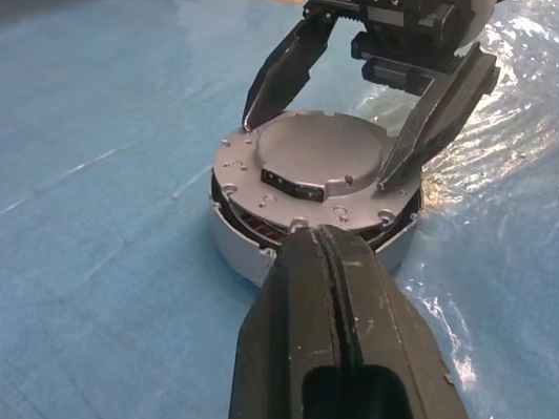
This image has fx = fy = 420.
**If you measured straight from the surface at column 253, row 225 to the motor housing at column 248, row 251 with a ruler, what would you get? In centimeters, please.**
About 1.1 cm

**Of the surface at column 314, row 11 and the motor housing at column 248, row 251, is the latter farther from the camera? (Y/N)**
N

**Camera distance of the surface at column 181, row 59? In centimeters, please.**
About 36.4 cm

